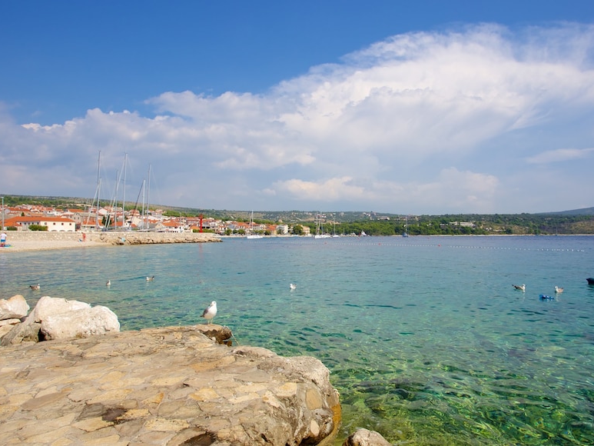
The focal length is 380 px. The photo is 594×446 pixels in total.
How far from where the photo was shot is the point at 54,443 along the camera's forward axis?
355 cm

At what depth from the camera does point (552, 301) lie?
15210 millimetres

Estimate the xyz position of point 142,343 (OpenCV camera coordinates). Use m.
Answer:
(-2.70, 2.13, 6.95)

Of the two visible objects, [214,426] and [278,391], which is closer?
[214,426]

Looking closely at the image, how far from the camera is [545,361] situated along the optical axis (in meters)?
7.85

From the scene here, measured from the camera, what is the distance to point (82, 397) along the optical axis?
14.9ft

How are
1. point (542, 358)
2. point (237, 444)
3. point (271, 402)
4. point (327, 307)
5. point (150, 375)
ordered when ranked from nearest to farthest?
point (237, 444) → point (271, 402) → point (150, 375) → point (542, 358) → point (327, 307)

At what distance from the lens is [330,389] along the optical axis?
19.1ft

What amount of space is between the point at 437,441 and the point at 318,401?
1.70 metres

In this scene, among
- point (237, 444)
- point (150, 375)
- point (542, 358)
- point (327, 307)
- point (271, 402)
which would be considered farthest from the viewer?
point (327, 307)

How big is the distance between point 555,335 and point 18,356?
12.1 metres

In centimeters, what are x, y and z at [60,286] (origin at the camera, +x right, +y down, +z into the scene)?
(-1170, 318, 1998)

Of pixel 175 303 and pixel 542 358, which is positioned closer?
pixel 542 358

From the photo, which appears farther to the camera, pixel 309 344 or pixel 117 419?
pixel 309 344

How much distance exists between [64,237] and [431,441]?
212 ft

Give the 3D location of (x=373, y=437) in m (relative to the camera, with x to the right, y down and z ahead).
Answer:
(0.92, 2.53, 4.42)

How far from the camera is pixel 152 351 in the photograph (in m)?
6.45

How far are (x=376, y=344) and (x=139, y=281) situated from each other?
16585 mm

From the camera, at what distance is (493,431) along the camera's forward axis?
5.19 meters

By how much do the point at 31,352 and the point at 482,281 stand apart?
21.2m

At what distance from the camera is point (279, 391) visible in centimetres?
478

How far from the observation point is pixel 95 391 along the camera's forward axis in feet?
15.6

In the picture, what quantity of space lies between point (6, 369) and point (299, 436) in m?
4.22
